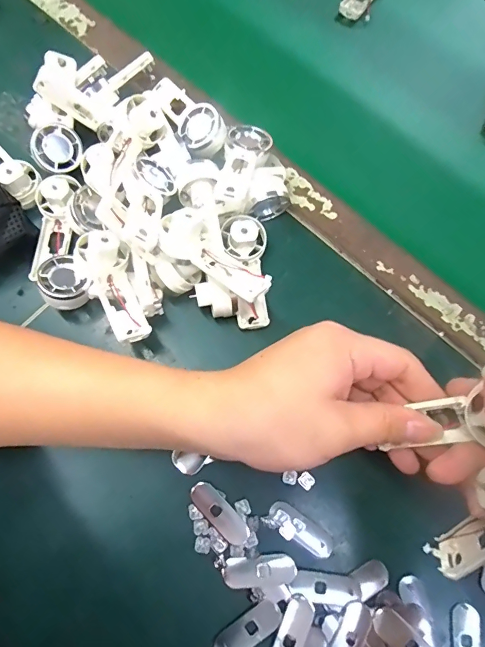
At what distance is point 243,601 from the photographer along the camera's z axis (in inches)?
11.37

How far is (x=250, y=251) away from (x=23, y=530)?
27.1 cm

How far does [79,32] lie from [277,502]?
0.479 m

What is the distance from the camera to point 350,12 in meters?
0.438

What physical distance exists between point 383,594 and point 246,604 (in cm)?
9.6

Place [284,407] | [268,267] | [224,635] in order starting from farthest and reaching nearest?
[268,267]
[224,635]
[284,407]

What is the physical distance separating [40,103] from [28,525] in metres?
0.332

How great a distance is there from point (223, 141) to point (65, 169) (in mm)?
137

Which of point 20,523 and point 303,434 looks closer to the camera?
point 303,434

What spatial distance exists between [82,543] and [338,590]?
18.3 centimetres

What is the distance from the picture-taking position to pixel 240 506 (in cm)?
30.5

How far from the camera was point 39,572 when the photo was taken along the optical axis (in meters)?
0.286

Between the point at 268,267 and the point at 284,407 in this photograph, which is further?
the point at 268,267

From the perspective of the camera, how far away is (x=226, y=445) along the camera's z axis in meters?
0.223

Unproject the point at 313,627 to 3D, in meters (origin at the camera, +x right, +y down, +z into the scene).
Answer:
(0.048, 0.205, 0.286)

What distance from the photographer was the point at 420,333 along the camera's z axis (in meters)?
0.345

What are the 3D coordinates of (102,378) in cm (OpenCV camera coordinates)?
(-8.4, 3.2, 24.1)

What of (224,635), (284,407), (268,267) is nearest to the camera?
(284,407)

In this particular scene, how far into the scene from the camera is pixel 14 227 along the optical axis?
1.007 feet

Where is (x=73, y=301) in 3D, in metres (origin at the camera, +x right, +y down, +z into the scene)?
(-0.130, -0.017, 0.309)

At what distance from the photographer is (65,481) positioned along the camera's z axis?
0.301m

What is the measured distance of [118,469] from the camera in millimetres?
307

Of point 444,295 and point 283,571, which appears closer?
point 283,571
